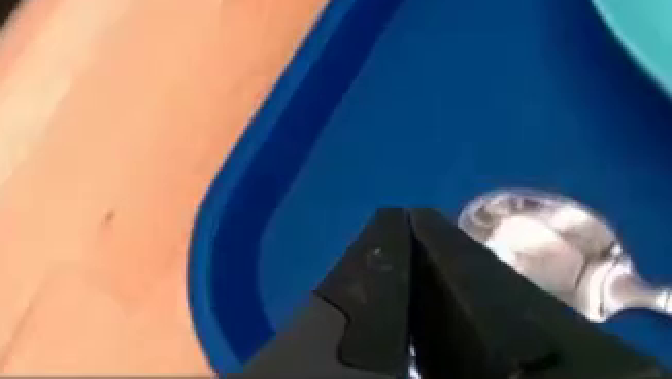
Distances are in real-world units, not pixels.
The segment joining the spot at (621, 141) and the spot at (85, 330) has a length of 224 millimeters.
Of the spot at (522, 309) and the spot at (81, 79), nearest the camera position is the spot at (522, 309).
The estimated distance from the spot at (380, 50) to the spot at (81, 79) is 147 millimeters.
The spot at (324, 250) is at a depth of 264 millimeters.
In this image, the depth of the spot at (85, 330) is roughly 276 millimeters.
The spot at (380, 50) appears at a camera distance of 290 millimeters.
